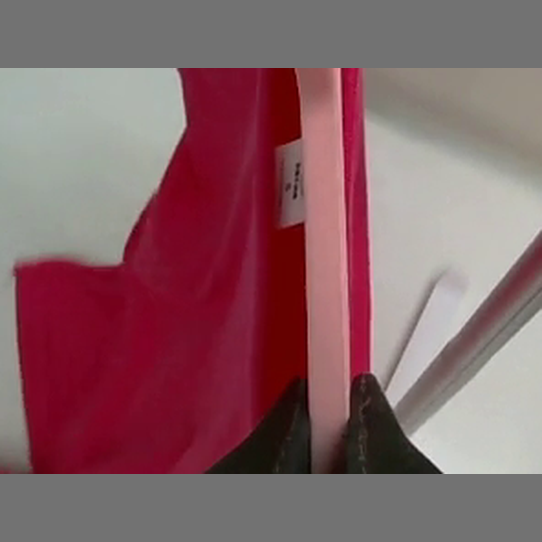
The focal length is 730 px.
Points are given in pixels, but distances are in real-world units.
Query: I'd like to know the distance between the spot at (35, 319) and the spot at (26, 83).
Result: 25.2 cm
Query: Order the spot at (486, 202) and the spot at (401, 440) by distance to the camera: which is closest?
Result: The spot at (401, 440)
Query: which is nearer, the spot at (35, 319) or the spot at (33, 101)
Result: The spot at (35, 319)
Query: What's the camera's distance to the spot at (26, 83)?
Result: 73.4 cm
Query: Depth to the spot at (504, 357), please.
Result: 66.8 cm
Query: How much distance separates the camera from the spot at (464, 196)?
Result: 74.0 cm
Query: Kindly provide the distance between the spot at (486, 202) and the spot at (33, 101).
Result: 45.8 cm
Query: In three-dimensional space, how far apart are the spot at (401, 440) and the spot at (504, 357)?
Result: 60.5 cm
